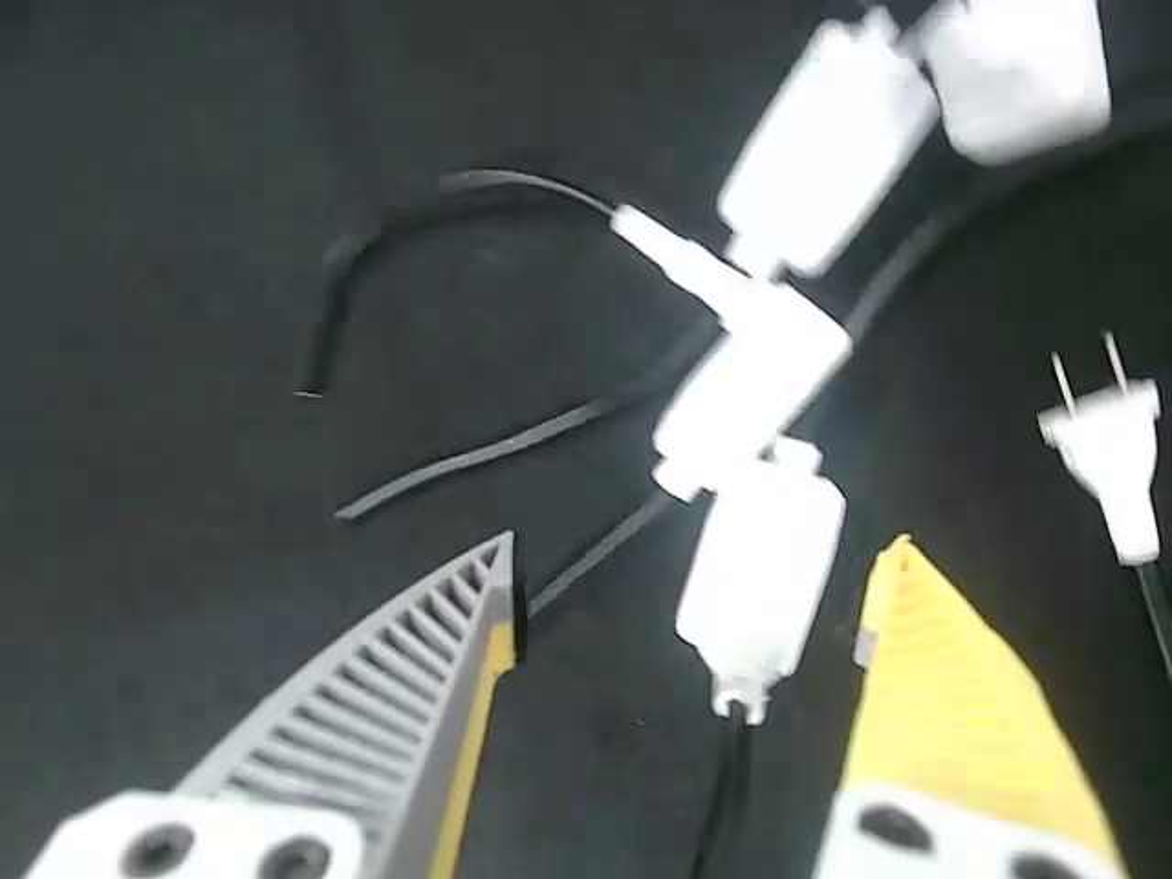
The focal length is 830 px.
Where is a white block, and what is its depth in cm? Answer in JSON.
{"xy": [762, 570], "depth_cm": 19.8}
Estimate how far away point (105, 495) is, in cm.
24.6
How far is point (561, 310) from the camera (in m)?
0.222
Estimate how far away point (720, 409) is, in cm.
19.4
